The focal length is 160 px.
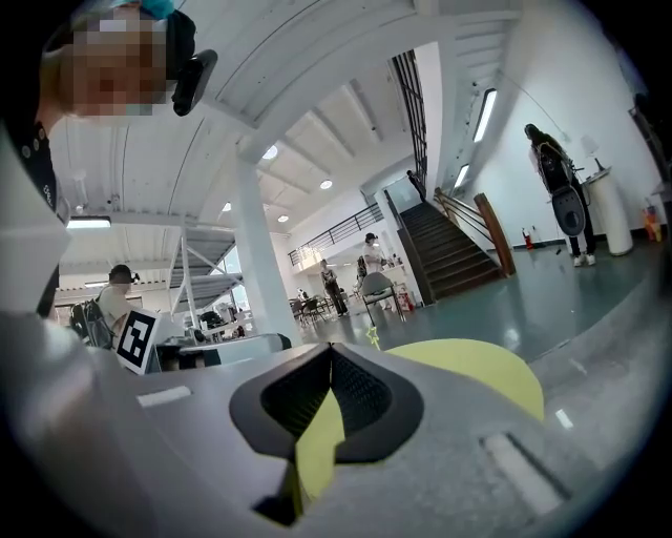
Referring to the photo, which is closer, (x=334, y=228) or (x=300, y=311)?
(x=300, y=311)

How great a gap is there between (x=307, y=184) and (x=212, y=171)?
6315 mm

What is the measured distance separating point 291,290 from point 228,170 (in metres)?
6.948

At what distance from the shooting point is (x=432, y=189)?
3934 mm

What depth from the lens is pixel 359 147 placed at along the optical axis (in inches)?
237.47

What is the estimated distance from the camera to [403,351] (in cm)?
55.5

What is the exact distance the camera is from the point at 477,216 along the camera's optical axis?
2.159 m

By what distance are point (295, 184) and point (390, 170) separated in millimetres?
4404

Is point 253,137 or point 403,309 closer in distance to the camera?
point 253,137

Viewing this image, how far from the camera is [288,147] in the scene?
4.818m

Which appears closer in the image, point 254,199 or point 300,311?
point 254,199

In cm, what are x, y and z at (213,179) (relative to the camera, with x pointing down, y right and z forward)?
(-113.8, -157.6, 163.7)

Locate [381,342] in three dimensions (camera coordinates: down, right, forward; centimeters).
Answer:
(87.1, 54.5, 167.9)

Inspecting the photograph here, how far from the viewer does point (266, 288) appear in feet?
3.821

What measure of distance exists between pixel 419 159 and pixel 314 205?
5382 millimetres

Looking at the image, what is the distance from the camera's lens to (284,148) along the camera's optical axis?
484.9cm

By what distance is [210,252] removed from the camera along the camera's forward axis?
1.548 m
